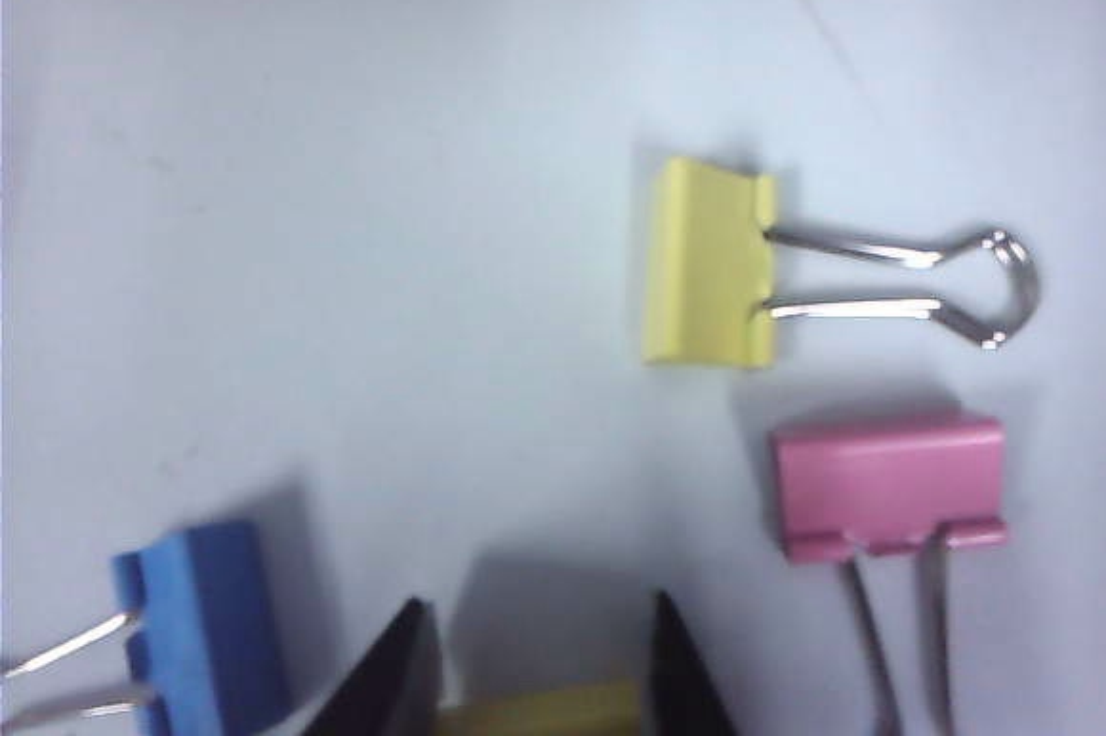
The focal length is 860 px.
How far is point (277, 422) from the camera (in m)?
0.108
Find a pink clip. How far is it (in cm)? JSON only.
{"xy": [880, 487], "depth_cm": 9.5}
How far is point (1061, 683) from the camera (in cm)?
9.6
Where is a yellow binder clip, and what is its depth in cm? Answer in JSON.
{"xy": [714, 306], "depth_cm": 9.9}
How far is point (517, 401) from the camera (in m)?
0.106
